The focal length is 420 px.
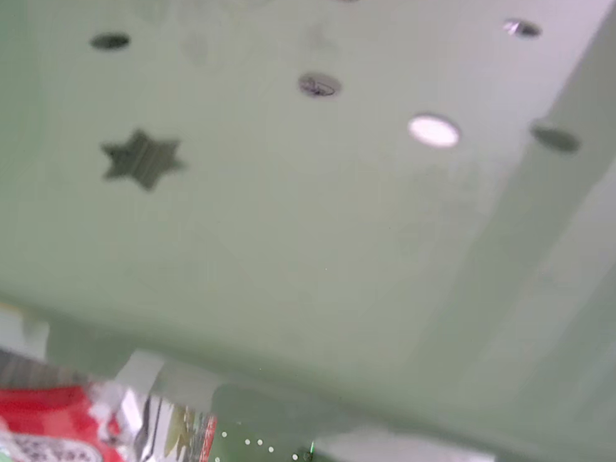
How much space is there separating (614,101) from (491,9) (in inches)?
1.02

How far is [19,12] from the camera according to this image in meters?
0.06

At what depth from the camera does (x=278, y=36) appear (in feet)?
0.22

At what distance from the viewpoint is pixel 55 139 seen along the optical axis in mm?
44

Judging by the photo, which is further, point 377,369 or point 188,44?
point 188,44

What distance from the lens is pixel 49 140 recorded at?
44 millimetres

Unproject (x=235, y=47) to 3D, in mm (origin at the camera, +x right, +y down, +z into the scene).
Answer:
(-11, -25, 62)

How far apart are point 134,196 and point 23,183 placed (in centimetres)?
1.2

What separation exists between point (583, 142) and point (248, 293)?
48mm

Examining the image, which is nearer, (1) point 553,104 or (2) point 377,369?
(2) point 377,369

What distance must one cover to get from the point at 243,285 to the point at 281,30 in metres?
0.04

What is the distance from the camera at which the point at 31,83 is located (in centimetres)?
5.0

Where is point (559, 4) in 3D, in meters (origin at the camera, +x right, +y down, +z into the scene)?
(0.043, -0.037, 0.087)

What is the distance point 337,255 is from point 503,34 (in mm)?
55

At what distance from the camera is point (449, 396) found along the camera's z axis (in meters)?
0.03

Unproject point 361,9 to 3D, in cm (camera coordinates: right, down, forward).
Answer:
(0.8, -3.4, 7.6)

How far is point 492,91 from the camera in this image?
0.213 ft

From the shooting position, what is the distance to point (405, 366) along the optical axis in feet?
0.12

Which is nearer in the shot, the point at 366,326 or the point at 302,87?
the point at 366,326

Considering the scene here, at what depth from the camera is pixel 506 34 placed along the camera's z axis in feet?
0.25
